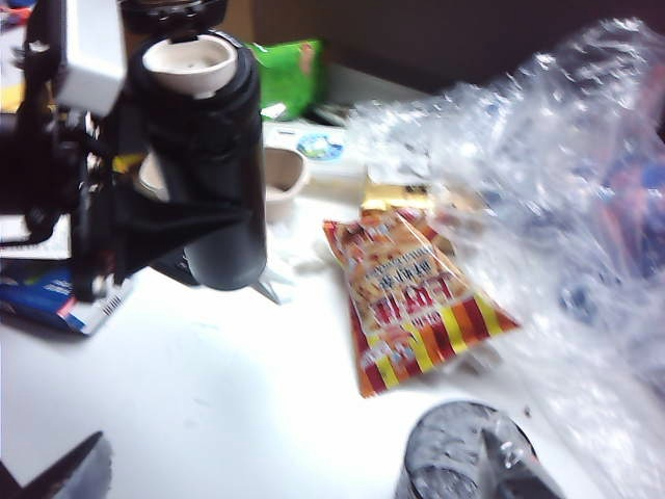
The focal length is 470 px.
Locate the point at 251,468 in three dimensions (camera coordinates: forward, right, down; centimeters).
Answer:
(35.6, -6.5, 16.5)

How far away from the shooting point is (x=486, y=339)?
1.316ft

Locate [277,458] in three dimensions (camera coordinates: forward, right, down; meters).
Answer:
(0.362, -0.046, 0.161)

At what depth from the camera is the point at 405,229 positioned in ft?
1.42

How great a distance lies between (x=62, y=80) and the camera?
17.9 cm

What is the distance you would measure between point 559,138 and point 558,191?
0.151 ft

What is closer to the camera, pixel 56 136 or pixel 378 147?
pixel 56 136

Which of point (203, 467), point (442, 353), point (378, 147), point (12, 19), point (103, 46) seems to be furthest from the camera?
point (12, 19)

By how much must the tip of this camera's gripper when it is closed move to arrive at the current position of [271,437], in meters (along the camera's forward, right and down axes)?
(0.278, -0.044, 0.112)

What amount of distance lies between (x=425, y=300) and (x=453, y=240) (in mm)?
64

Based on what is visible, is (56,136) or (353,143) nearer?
(56,136)

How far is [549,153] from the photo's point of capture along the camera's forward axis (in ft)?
1.26

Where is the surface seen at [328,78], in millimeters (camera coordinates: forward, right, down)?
(772, -16, -277)

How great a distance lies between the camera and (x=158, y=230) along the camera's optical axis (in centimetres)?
25.1

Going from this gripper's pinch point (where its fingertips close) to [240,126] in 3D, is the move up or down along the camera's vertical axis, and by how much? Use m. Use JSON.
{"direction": "up", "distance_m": 0.097}

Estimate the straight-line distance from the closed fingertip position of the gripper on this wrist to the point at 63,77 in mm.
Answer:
161

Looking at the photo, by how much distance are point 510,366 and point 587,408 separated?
0.07 metres

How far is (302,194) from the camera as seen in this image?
60.9 cm

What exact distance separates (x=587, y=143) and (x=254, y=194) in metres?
0.26

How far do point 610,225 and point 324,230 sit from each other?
0.879 feet

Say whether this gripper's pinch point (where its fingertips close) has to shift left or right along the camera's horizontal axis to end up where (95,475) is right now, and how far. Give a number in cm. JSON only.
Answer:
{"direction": "left", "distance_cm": 3.9}

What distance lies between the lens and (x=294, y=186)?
543mm

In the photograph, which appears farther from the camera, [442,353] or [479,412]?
[442,353]

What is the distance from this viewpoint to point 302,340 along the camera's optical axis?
44.3 centimetres

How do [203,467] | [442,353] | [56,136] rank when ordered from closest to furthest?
1. [56,136]
2. [203,467]
3. [442,353]

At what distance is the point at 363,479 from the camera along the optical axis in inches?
13.85

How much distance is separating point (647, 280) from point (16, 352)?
0.53m
